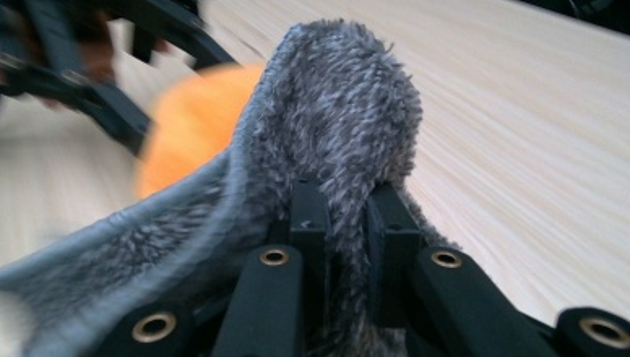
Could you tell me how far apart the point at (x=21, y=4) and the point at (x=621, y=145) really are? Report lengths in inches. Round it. My estimate is 15 in.
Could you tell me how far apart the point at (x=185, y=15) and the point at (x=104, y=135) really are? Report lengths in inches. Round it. My estimate is 6 in.
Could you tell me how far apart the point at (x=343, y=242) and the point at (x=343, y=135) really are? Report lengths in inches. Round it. My estimate is 1 in.
